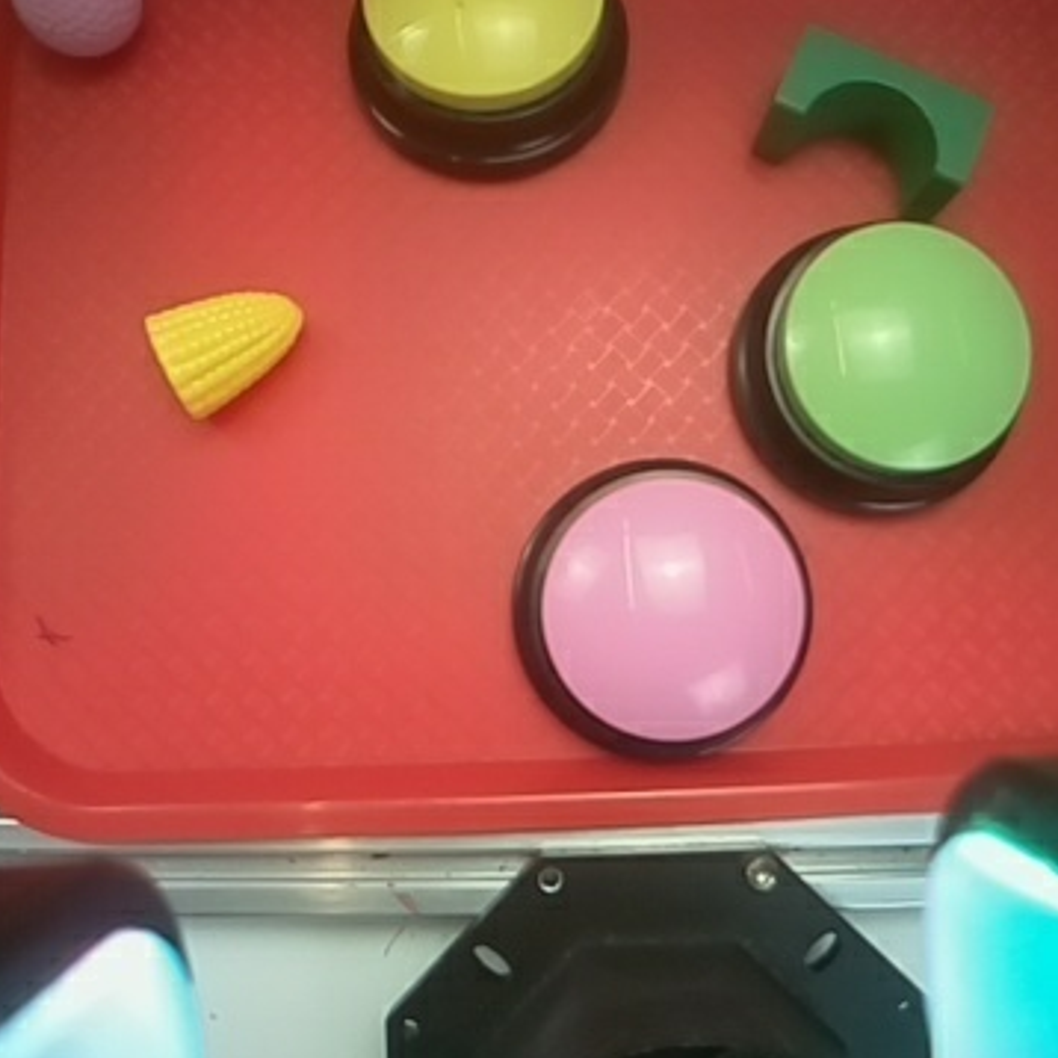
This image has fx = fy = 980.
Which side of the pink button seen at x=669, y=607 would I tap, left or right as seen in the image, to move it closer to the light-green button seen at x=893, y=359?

left

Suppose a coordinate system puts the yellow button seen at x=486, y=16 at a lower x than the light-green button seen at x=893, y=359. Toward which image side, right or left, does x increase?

right

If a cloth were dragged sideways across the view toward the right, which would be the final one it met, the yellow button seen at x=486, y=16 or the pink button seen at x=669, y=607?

the pink button

